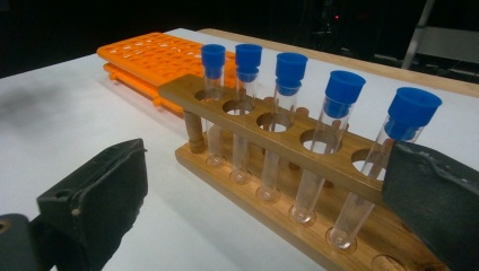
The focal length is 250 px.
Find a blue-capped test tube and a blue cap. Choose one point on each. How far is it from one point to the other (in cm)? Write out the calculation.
Blue-capped test tube: pixel (292, 61), depth ~ 12.4 cm
Blue cap: pixel (214, 51), depth ~ 15.7 cm
Difference across the image ~ 4.6 cm
Depth difference = 15.7 - 12.4 = 3.3 cm
Distance = sqrt(difference across the image**2 + depth difference**2) = sqrt(4.6**2 + 3.3**2) = 5.7 cm
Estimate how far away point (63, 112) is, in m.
0.34
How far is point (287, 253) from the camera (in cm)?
17.3
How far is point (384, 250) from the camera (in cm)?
15.5
